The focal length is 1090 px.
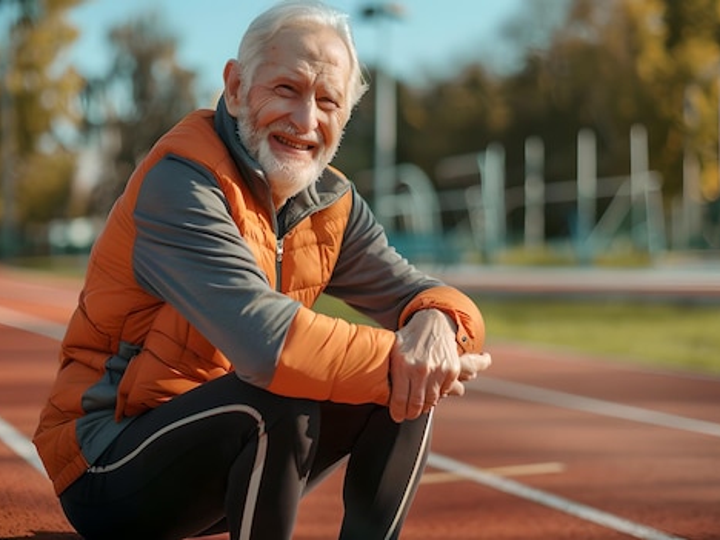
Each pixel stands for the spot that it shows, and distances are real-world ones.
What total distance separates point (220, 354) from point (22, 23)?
1295 inches

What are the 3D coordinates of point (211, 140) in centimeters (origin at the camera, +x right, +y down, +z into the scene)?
(-32, -28, 233)

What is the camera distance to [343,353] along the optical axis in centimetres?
211

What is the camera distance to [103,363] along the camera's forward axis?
2.33 meters

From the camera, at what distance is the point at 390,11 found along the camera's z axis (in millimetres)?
25181

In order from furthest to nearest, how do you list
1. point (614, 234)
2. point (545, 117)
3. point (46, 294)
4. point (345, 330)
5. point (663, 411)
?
1. point (545, 117)
2. point (614, 234)
3. point (46, 294)
4. point (663, 411)
5. point (345, 330)

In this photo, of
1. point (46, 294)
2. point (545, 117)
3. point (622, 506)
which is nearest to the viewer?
point (622, 506)

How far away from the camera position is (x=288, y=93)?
7.86ft

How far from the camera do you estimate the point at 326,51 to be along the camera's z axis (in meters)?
2.37

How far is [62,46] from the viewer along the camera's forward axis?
33.5 meters

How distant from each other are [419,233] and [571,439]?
23729 millimetres

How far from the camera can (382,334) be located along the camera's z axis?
2175 mm

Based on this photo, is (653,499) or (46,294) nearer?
(653,499)

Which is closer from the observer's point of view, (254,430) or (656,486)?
(254,430)

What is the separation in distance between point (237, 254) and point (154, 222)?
0.59 feet

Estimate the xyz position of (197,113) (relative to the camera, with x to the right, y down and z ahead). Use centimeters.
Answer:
(-36, -35, 245)

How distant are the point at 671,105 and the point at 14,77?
19480 mm

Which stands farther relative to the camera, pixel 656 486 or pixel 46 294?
pixel 46 294

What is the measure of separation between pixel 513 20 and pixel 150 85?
52.1ft

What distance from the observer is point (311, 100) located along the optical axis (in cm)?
240

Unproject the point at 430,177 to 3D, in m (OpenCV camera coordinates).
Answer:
(3.29, -4.34, 51.40)

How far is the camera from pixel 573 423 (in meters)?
5.98

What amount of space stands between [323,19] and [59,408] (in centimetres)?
102
